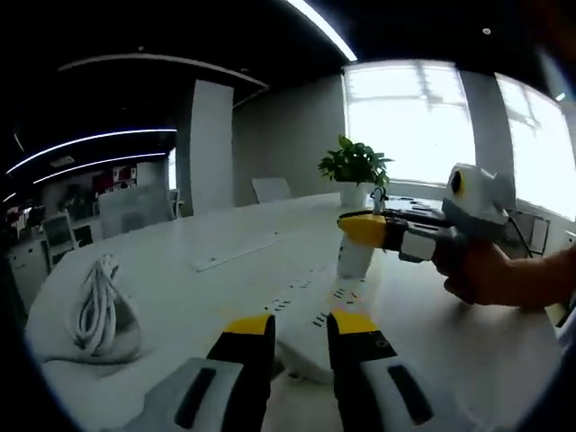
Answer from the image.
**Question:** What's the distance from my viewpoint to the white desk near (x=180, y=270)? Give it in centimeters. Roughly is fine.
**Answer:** Roughly 28 centimeters

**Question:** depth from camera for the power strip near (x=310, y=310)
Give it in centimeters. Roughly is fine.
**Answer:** Roughly 15 centimeters

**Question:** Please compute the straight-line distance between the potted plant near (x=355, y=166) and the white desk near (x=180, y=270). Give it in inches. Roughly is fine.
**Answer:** Roughly 34 inches

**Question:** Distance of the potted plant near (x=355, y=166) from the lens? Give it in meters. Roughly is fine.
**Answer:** Roughly 0.88 meters

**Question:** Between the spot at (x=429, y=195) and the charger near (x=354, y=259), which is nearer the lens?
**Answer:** The charger near (x=354, y=259)

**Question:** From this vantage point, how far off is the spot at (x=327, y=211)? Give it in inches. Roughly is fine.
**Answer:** Roughly 32 inches

